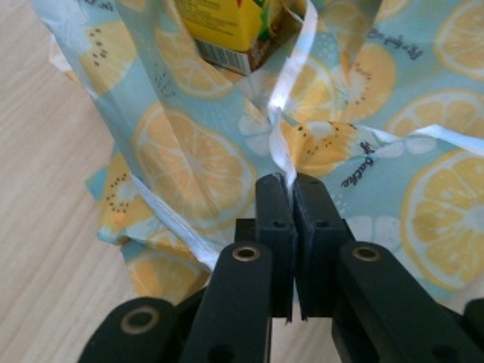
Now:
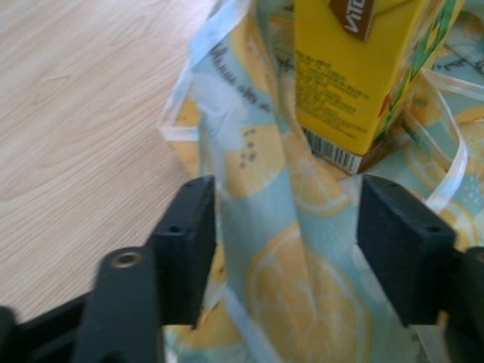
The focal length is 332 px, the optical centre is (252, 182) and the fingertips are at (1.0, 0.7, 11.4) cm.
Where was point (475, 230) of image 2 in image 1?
[333, 81]
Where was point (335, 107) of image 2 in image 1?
[206, 7]
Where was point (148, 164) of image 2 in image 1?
[71, 106]
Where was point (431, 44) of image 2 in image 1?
out of view
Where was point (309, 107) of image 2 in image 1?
[190, 14]
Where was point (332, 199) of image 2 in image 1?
[219, 86]
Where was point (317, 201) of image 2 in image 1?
[204, 88]
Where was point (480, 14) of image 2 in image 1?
out of view
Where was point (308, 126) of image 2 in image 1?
[198, 37]
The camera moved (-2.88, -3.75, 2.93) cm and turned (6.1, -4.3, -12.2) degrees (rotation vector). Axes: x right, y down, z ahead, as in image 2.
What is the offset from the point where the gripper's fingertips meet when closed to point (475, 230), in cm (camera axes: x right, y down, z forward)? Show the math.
Match in image 1: (333, 81)
Lens distortion: small
Without the rotation = (333, 81) rotated by (-6.1, 4.3, 12.2) degrees = (374, 138)
Parallax in x = 374 - 475 = -101 px
Pixels from centre = 374 - 252 = 122 px
Depth = (focal length × move right - pixels from centre × move ahead) / parallax = (332 × (-2.88) - 122 × 2.93) / (-101) = (-956.16 - 357.46) / (-101) = -1313.62 / (-101) = 13.0 cm
Right of the camera = (x - centre x) × depth / focal length = (475 - 252) × 13.0 / 332 = 8.7 cm
Down from the camera = (y - centre y) × depth / focal length = (230 - 182) × 13.0 / 332 = 1.9 cm
Offset = (right, down, depth) - fingertips = (8.7, 1.9, 13.0) - (1.0, 0.7, 11.4) = (7.7, 1.2, 1.6) cm
If I closed now, would that point be between the fingertips? no
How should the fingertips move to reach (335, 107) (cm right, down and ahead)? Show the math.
Match in image 1: (206, 7)
Lens distortion: small
Without the rotation = (206, 7) rotated by (-6.1, 4.3, 12.2) degrees = (265, 47)
Parallax in x = 265 - 335 = -70 px
Pixels from centre = 265 - 252 = 13 px
Depth = (focal length × move right - pixels from centre × move ahead) / parallax = (332 × (-2.88) - 13 × 2.93) / (-70) = (-956.16 - 38.09) / (-70) = -994.25 / (-70) = 14.2 cm
Right of the camera = (x - centre x) × depth / focal length = (335 - 252) × 14.2 / 332 = 3.5 cm
Down from the camera = (y - centre y) × depth / focal length = (107 - 182) × 14.2 / 332 = -3.2 cm
Offset = (right, down, depth) - fingertips = (3.5, -3.2, 14.2) - (1.0, 0.7, 11.4) = (2.5, -3.9, 2.8) cm
If I closed now, would that point be between the fingertips? no
